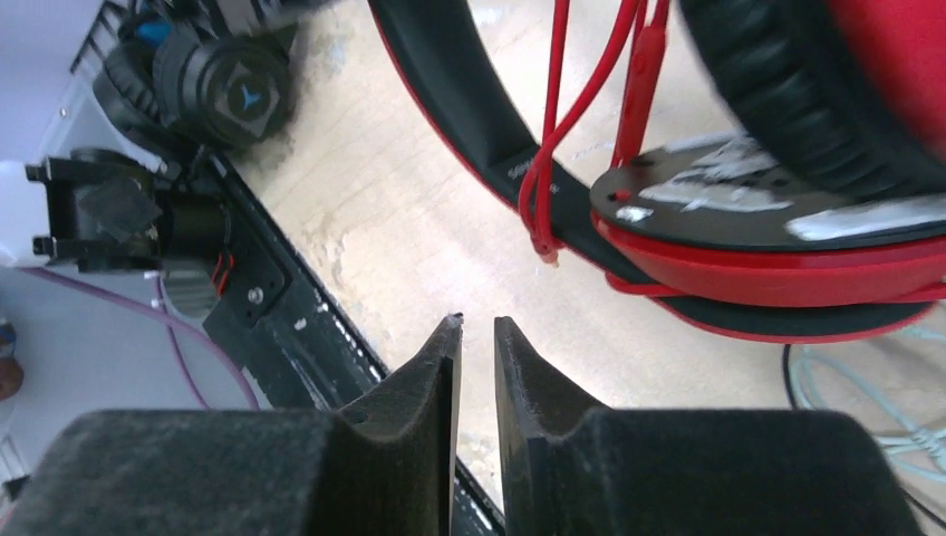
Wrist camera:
Q: From the camera's point of view, which way should the gripper move to get away from the red ear cup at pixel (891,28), left or right? Return JSON.
A: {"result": "left"}
Q: From the camera's view, which way, left or right, would the gripper need to slide to meet the red ear cup? Return JSON.
A: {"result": "right"}
